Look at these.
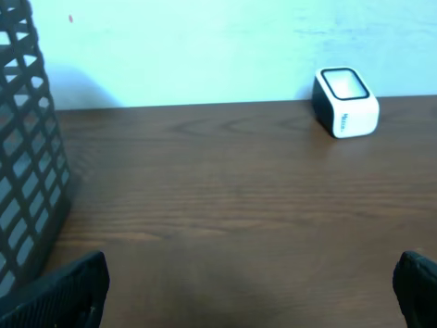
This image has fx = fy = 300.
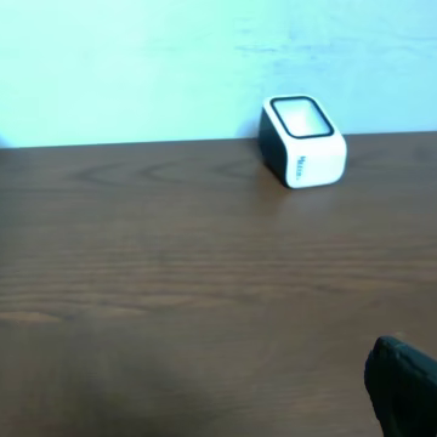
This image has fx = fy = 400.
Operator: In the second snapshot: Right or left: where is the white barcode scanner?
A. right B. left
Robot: A
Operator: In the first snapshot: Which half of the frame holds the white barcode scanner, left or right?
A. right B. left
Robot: A
